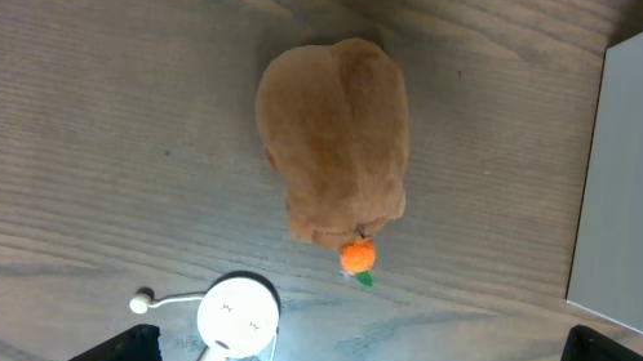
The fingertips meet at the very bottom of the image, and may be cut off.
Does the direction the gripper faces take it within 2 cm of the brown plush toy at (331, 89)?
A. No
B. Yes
A
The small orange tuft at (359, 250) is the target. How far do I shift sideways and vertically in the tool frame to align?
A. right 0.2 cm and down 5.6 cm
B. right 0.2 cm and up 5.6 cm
A
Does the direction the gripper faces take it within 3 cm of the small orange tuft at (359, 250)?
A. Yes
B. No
B
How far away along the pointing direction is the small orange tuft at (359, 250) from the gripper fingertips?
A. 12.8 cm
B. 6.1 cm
A
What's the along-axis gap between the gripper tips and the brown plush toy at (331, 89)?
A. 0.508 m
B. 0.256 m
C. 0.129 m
C
